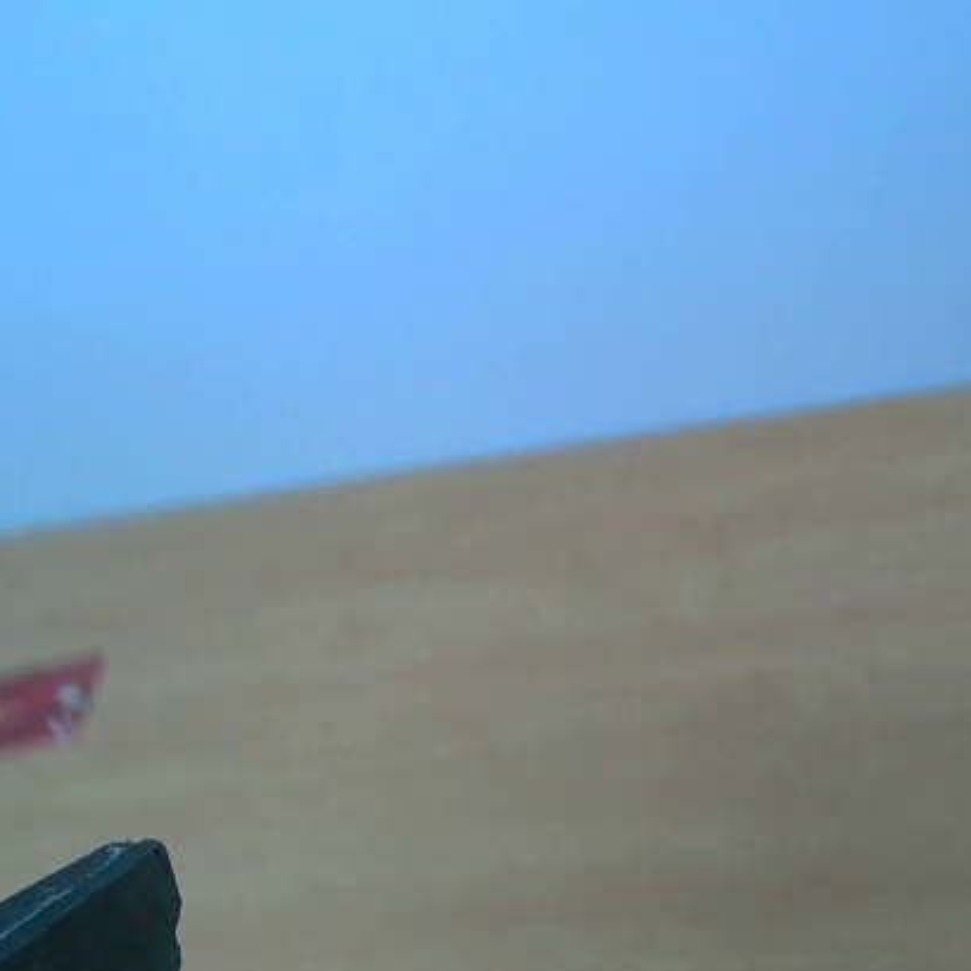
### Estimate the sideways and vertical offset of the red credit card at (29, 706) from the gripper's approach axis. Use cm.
27.2 cm left, then 18.0 cm down

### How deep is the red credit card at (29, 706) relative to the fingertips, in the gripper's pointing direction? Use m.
about 0.292 m

